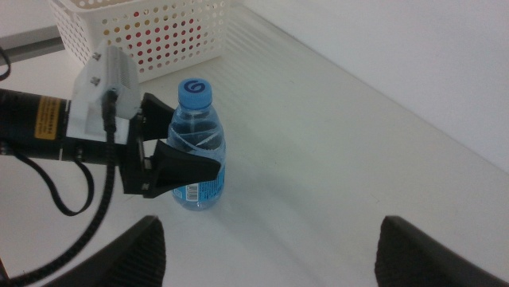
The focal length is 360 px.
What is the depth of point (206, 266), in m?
0.390
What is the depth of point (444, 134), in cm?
60.1
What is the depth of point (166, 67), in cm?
62.2
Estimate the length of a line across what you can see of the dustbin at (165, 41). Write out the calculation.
True size ≈ 27.0 cm
Edge pixels: (62, 41), (222, 41)
Apparent size = 222 - 62 = 160 px
